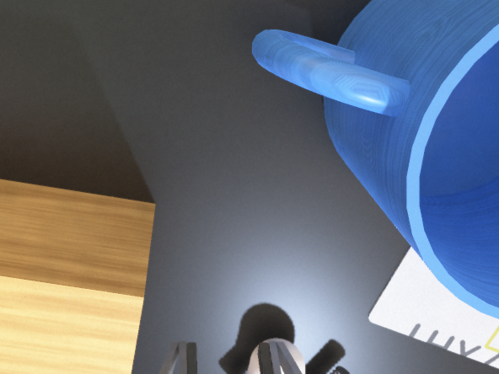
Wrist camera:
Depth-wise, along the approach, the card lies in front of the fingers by 8.5 centimeters.
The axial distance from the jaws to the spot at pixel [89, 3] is 12.5 centimeters.
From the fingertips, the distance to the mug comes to 14.6 centimeters.
